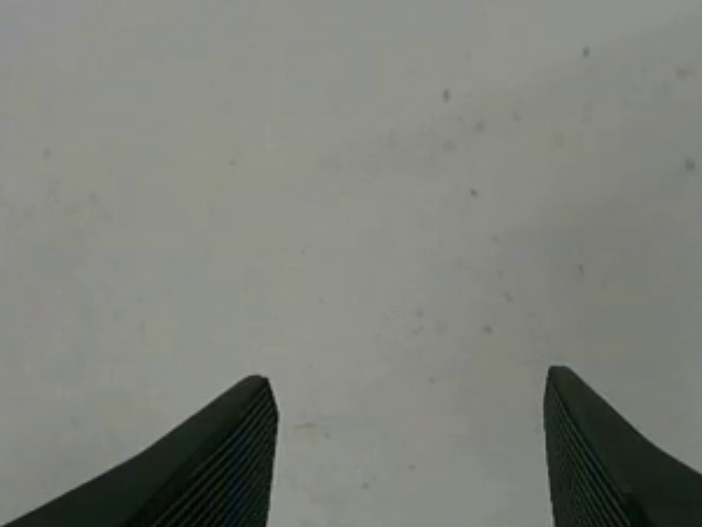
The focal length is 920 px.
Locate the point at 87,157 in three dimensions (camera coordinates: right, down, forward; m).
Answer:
(-0.123, -0.050, 0.444)

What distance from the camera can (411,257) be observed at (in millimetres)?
311

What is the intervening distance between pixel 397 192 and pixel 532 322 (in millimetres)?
74

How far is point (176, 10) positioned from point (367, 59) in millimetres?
126

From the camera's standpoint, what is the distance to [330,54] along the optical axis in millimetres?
360

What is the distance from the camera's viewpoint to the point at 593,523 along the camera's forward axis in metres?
0.105

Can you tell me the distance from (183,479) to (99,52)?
0.394 meters

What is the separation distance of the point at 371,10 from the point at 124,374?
178 mm

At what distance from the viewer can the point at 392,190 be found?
0.323m

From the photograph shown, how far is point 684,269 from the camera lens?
0.821 ft

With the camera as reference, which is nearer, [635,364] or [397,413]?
[635,364]

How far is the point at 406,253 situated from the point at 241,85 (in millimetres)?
122

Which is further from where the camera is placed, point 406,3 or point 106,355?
point 106,355

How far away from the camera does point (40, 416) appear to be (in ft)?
1.362

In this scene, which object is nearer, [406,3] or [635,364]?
[635,364]

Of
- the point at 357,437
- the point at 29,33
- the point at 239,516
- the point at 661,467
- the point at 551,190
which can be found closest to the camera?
the point at 661,467

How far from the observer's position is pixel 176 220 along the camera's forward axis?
392mm

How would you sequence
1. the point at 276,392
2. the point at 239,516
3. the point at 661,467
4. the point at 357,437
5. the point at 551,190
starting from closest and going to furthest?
the point at 661,467 → the point at 239,516 → the point at 551,190 → the point at 357,437 → the point at 276,392

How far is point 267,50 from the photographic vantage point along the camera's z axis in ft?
1.262

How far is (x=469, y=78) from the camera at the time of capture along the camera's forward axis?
31.5 centimetres

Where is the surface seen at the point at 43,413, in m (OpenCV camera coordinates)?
(-0.134, 0.066, 0.414)

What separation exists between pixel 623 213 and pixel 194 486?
192 millimetres

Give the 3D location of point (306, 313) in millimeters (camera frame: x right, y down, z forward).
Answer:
(-15, 18, 334)
